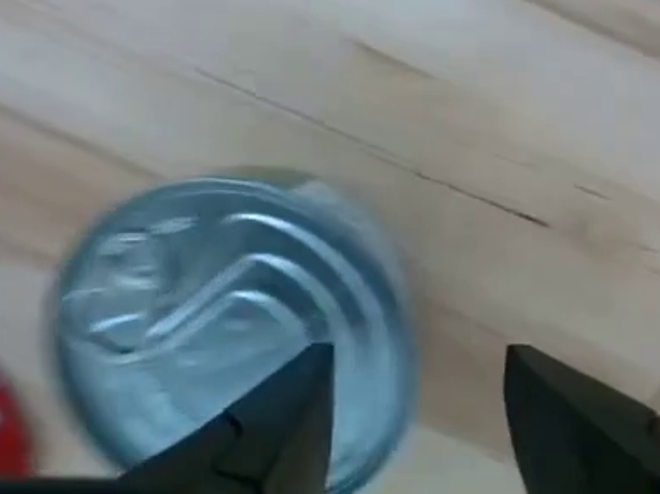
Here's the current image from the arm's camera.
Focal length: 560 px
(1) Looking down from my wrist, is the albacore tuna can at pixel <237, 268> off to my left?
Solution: Yes.
